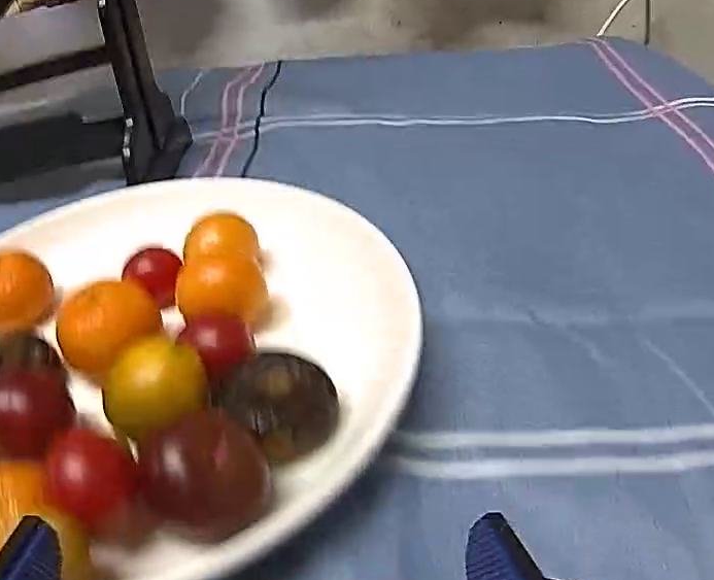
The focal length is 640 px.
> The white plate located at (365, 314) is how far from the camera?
25.9 centimeters or so.
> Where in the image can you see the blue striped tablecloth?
(621, 295)
